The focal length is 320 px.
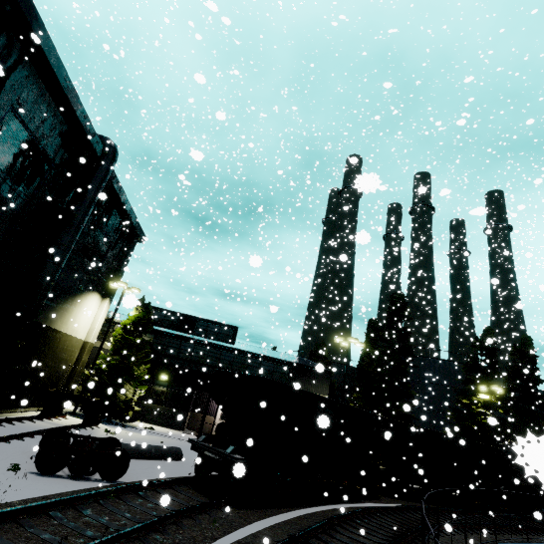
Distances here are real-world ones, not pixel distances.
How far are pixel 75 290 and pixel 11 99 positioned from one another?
13.0m

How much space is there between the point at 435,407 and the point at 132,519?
3976 centimetres

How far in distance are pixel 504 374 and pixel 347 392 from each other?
44.0m

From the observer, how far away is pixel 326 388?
100 feet

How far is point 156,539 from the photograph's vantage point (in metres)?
7.62

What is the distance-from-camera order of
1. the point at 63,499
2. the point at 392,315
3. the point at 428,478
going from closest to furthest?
the point at 63,499 < the point at 428,478 < the point at 392,315

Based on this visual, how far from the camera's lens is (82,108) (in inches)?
647

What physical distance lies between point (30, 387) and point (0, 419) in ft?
20.3

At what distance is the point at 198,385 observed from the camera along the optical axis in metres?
28.9

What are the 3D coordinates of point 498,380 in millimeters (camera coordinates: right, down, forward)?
(28634, 13634, 42248)

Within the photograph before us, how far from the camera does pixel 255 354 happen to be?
3050cm

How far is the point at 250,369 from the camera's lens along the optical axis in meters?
30.2

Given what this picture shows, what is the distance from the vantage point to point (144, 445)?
8.45m

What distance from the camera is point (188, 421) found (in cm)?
2956

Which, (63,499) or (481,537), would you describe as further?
(481,537)

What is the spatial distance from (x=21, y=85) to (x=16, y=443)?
1510cm

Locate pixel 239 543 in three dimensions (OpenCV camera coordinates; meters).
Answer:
(-0.89, 7.27, 8.81)

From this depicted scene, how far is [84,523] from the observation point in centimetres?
748

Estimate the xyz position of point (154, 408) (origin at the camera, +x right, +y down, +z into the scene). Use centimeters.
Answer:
(-1023, 1179, 2777)

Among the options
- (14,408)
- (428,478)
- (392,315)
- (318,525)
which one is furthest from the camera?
(392,315)

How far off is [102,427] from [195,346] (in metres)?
11.1

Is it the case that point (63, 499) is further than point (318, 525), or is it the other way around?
point (318, 525)

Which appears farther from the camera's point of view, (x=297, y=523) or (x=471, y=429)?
(x=471, y=429)
